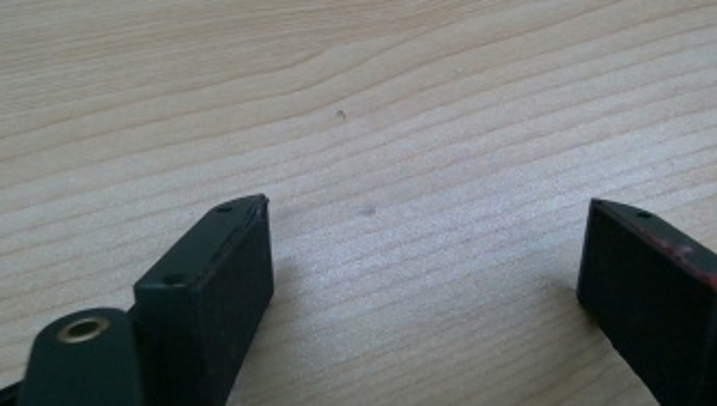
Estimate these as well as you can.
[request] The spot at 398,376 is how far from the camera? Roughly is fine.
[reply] Its depth is about 0.10 meters.
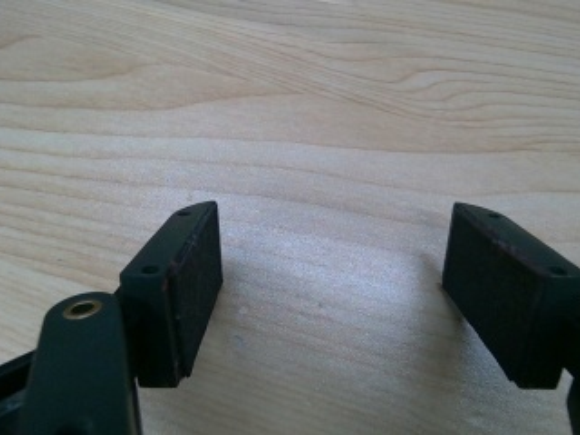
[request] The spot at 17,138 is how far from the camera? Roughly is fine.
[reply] Its depth is about 0.13 meters.
